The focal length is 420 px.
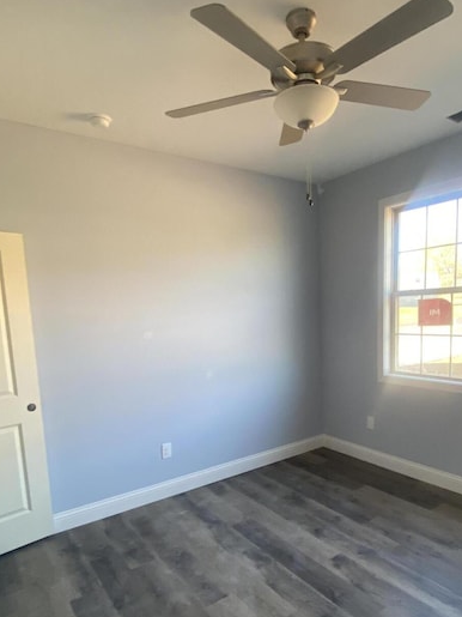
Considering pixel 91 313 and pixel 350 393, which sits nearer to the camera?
pixel 91 313

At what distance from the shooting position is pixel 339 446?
13.4 feet

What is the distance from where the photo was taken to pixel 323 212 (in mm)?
4294

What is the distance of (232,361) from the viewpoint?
3.71 m

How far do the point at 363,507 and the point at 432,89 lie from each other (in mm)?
2768

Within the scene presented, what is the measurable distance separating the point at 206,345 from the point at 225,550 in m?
1.64

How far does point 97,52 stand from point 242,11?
0.72 meters

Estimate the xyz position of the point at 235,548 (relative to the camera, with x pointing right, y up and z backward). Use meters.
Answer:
(0.03, -1.54, -2.48)

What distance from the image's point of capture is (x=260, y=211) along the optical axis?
155 inches

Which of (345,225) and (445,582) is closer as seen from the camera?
(445,582)

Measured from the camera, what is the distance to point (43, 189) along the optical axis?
3.00 m

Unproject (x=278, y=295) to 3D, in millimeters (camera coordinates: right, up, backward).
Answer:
(476, 93, -4030)

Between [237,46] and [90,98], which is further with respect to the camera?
[90,98]

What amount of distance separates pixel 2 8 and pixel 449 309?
10.3ft

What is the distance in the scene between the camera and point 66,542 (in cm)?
273

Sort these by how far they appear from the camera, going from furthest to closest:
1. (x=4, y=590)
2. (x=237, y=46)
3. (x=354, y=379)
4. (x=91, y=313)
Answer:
(x=354, y=379) > (x=91, y=313) > (x=4, y=590) > (x=237, y=46)

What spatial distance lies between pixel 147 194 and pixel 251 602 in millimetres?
2806

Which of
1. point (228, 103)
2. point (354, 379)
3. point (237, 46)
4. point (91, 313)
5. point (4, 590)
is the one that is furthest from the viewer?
point (354, 379)

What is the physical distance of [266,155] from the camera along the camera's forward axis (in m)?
3.49

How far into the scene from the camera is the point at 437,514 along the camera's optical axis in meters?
2.68

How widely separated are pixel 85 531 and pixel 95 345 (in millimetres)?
1308

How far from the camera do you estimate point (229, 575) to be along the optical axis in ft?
7.25

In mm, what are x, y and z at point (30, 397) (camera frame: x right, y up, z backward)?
(-1281, -604, -2809)
